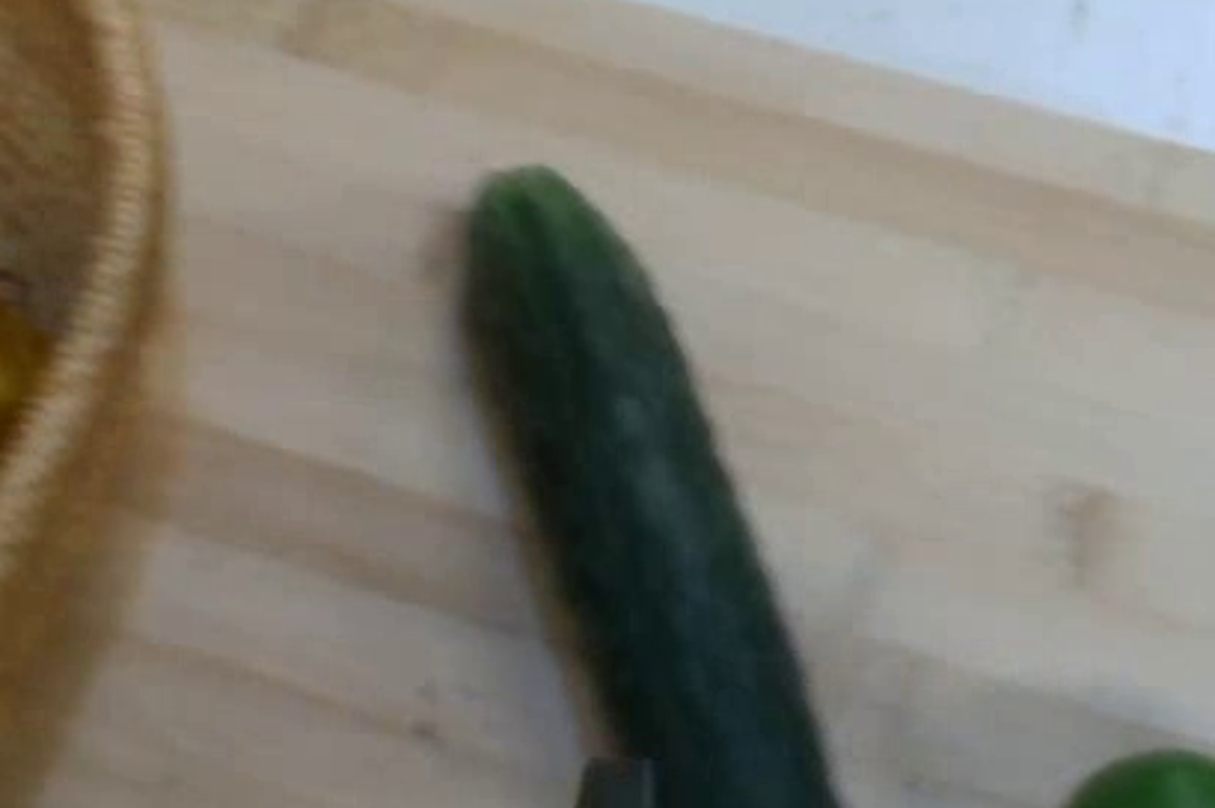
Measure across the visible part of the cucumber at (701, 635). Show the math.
Real size: about 3.6 cm
Endpoints: (593, 676), (777, 608)
Size in the image = sqrt((777 - 593)^2 + (676 - 608)^2) = 196 px
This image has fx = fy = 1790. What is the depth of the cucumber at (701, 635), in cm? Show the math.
Distance from the camera = focal length * real size / size in the image = 1790 * 3.6 / 196 = 32.9 cm
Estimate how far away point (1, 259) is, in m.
0.389
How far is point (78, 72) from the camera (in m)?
0.357
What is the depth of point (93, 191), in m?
0.379
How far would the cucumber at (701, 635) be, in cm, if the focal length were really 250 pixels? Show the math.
Distance from the camera = focal length * real size / size in the image = 250 * 3.6 / 196 = 4.6 cm
